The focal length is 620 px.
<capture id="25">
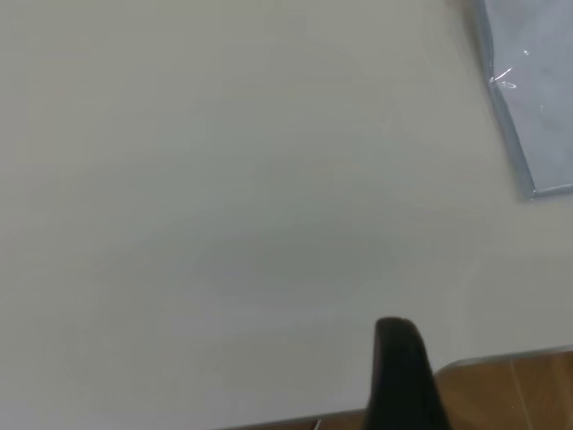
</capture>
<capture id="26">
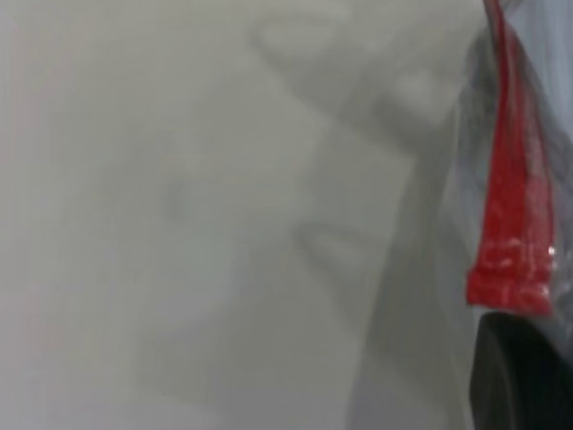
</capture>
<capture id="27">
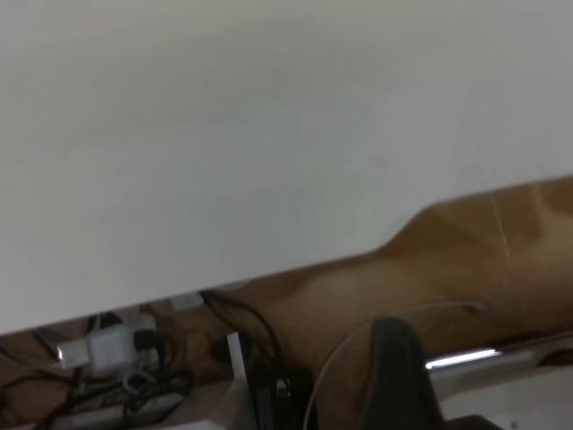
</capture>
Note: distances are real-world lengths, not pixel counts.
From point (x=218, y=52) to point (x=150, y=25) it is 5.4 centimetres.
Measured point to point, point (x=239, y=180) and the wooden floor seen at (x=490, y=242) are 88.5 centimetres apart.
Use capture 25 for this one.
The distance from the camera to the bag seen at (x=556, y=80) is 55.2 centimetres.
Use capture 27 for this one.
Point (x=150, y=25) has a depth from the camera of 46.3 centimetres.
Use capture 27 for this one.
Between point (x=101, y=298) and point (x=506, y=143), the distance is 30.9 centimetres.
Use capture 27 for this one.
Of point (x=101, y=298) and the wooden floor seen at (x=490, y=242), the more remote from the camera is the wooden floor seen at (x=490, y=242).
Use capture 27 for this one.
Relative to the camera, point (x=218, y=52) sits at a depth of 46.0 centimetres.
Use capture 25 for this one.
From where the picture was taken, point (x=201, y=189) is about 52.7 centimetres away.
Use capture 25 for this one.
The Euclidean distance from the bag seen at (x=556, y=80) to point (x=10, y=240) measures 48.5 centimetres.
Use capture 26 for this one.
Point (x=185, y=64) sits 33.4 centimetres from the camera.
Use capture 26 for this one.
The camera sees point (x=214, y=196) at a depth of 29.2 centimetres.
